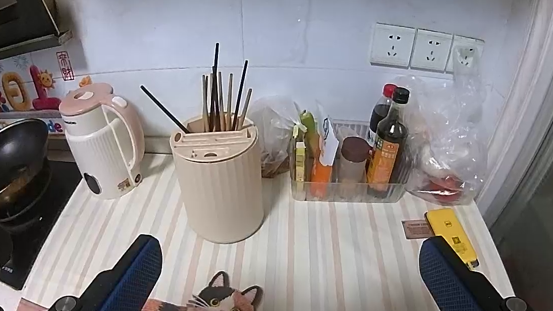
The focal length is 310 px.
Prompt: Quick one: the plastic bag seen at (x=273, y=114) or the cream utensil holder, which is farther out from the camera?
Response: the plastic bag

Prompt: Quick check: width of the cream utensil holder?
Response: 13.8 cm

Prompt: Distance from the dark chopstick seen at (x=234, y=127) to the plastic bag seen at (x=273, y=114)?
Response: 13.7 cm

Prompt: Guess how far the dark chopstick seen at (x=234, y=127) is from the lens.
Response: 53.3 cm

